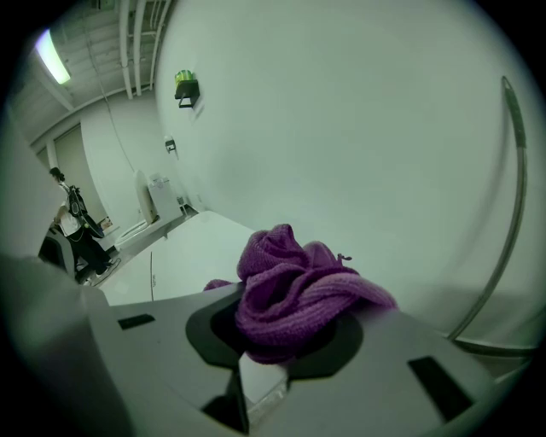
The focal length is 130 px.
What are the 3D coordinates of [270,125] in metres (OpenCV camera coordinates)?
(-0.008, -0.277, 0.332)

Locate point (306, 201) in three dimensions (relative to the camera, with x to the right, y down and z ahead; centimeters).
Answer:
(10.2, -5.5, 38.8)

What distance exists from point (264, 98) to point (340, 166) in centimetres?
29.6

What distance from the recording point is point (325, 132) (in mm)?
251

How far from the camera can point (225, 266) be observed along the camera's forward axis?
0.580 feet

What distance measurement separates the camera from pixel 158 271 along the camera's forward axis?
19.0cm

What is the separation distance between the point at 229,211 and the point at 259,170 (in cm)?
49.0

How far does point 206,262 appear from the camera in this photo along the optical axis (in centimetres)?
19.1

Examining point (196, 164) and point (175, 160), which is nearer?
point (196, 164)

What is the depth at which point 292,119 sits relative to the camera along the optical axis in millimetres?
284

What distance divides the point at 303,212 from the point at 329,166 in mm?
175

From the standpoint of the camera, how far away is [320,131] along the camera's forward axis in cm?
25.8

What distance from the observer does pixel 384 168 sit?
205 mm

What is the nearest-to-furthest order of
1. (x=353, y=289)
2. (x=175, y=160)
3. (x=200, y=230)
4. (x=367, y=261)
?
(x=353, y=289)
(x=200, y=230)
(x=367, y=261)
(x=175, y=160)

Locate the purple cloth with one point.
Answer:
[295,288]

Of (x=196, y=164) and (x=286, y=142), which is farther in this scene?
(x=196, y=164)

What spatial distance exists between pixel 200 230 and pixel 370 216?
410 millimetres

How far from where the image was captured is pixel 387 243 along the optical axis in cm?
26.3
